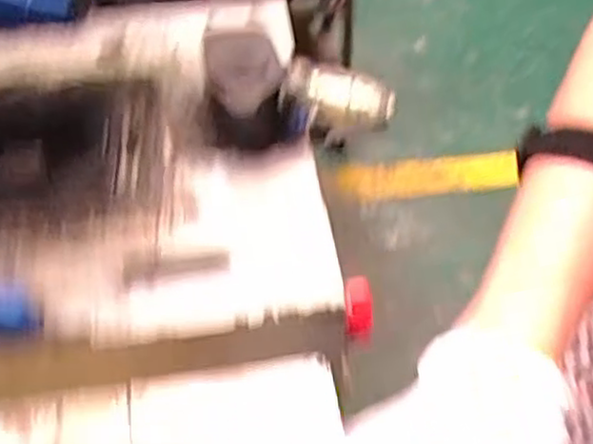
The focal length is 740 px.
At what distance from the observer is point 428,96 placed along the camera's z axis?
212.1 centimetres

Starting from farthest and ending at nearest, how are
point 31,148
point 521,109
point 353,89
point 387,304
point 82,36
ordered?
point 521,109
point 387,304
point 82,36
point 31,148
point 353,89

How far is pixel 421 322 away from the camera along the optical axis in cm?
163.4

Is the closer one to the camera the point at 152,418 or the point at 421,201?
the point at 152,418

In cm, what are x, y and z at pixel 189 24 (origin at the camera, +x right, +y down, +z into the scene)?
(-10.9, -20.3, 77.0)

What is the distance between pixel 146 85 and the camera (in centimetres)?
71.5

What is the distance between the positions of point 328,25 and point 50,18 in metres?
1.098

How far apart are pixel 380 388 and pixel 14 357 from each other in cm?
105.2

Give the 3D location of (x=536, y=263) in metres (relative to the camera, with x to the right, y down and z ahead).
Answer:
(0.111, 0.019, 0.340)

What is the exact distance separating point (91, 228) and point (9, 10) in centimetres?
31.5

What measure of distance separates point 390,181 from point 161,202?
1.327 meters

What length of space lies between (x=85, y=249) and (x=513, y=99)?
180.3cm

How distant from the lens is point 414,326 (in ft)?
5.327

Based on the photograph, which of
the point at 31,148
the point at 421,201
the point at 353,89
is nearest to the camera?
the point at 353,89

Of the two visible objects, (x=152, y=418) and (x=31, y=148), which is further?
(x=31, y=148)

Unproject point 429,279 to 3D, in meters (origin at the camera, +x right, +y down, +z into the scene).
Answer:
(0.311, 0.133, 1.720)

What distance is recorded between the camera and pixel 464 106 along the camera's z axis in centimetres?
210.1

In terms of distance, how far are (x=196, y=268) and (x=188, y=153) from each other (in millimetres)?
114

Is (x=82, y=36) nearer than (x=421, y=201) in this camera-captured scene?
Yes

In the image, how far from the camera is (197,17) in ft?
2.523

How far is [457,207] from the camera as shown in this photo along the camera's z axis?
6.034 feet

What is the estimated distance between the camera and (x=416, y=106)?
6.832 feet

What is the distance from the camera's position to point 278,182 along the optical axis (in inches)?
24.26
